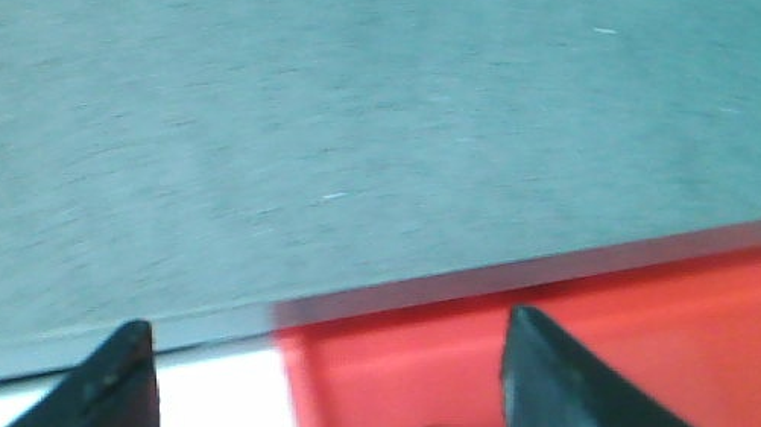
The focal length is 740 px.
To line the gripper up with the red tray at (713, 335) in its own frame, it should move 8.6 inches to the right and 6.6 inches down.
